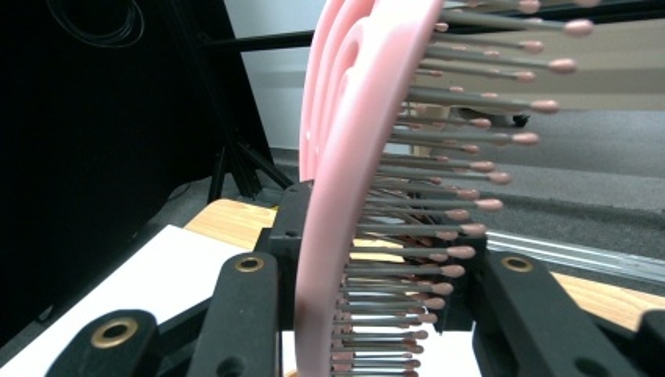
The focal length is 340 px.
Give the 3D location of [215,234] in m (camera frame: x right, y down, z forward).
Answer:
(-0.177, 0.071, 0.520)

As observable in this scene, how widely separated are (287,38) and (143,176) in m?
0.803

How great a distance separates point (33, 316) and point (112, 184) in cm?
49.2

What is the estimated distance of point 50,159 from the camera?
1.061 m

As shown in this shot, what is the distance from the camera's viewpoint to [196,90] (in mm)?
1338

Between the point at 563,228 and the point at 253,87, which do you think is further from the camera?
the point at 253,87

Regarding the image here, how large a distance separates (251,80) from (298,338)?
1629mm

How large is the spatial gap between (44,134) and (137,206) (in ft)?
1.402

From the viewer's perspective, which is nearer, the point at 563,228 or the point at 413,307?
the point at 413,307

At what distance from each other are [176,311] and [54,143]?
1.001m

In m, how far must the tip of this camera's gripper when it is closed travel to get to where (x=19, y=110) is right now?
1.260

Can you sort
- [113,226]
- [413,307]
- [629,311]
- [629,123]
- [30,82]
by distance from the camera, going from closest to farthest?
[413,307] < [629,311] < [30,82] < [113,226] < [629,123]

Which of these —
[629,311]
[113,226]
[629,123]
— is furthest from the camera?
[629,123]

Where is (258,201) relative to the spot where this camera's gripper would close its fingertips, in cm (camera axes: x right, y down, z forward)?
(-37.2, 6.1, 156.6)

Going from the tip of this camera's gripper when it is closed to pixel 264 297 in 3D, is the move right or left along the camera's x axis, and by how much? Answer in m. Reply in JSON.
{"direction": "left", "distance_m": 0.021}

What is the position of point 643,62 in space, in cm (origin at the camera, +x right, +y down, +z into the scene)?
(90.3, -36.5, 98.3)

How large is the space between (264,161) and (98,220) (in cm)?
67.0

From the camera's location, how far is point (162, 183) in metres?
1.445

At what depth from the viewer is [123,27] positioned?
3.772 feet

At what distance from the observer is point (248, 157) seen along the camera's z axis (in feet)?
5.006

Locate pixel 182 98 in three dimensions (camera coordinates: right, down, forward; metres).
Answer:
(-0.611, -0.368, 1.393)

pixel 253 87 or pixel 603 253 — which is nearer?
pixel 603 253

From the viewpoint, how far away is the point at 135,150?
1298 millimetres

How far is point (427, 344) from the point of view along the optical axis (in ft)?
1.003

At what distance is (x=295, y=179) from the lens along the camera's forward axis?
1.682m

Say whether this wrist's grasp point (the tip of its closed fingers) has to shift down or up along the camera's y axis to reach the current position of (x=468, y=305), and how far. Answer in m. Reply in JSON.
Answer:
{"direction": "down", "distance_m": 0.022}

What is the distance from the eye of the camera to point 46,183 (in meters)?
1.066
